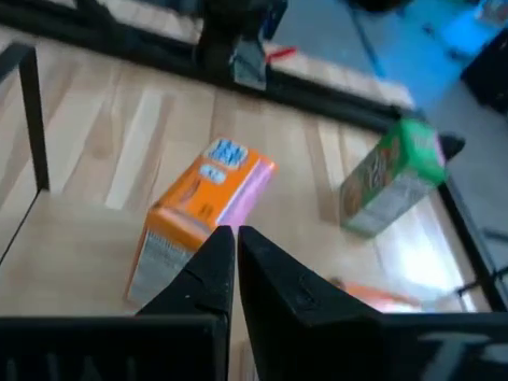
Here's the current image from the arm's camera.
A ruler laid along the green cereal box near (398,172) would read about 136 millimetres.
Side to side, the width of the green cereal box near (398,172) is about 77 millimetres.
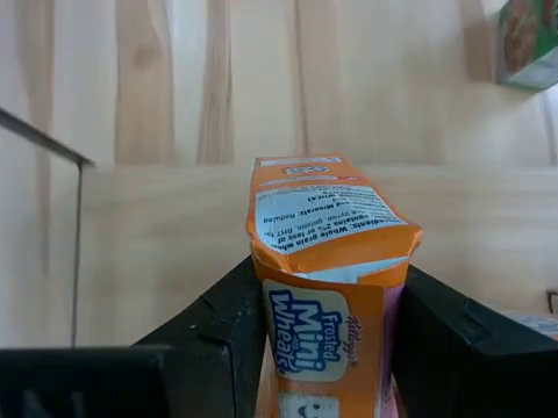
Side to side, the width of the printed logo near (308,312) is about 17 millimetres.
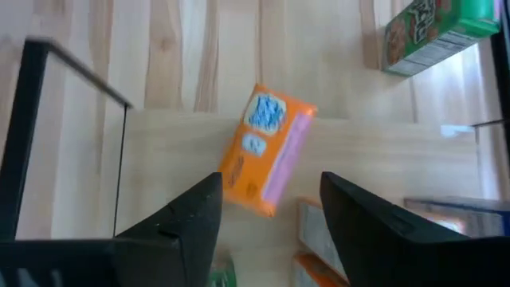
Side to side, the width of the orange cereal box near (257,164) is about 38 millimetres.
